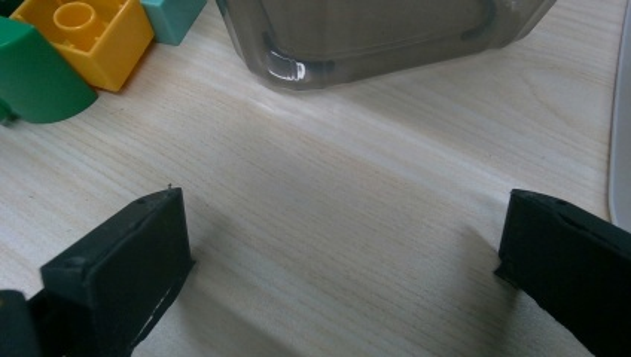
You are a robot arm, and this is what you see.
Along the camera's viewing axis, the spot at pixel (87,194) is 10 cm out.
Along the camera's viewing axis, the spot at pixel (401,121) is 12 cm out.
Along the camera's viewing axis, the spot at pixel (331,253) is 10 cm out.
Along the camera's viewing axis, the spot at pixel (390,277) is 9 cm out.
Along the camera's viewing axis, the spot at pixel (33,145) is 11 cm out.
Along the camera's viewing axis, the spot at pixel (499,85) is 13 cm out.
